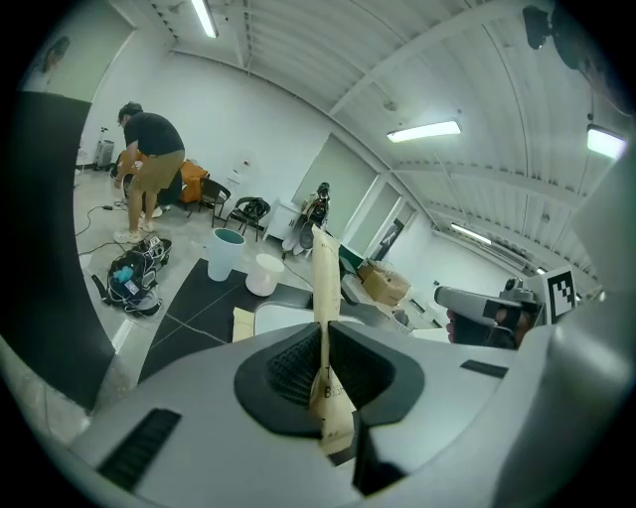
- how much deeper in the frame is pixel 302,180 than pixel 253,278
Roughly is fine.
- 2.5 m.
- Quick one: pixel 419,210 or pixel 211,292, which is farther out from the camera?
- Pixel 419,210.
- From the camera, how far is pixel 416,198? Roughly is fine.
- 3.6 m.
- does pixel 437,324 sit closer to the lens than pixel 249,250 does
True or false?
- False.
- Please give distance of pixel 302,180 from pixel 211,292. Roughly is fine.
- 3.0 m.
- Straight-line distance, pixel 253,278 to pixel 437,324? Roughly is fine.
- 5.6 m.
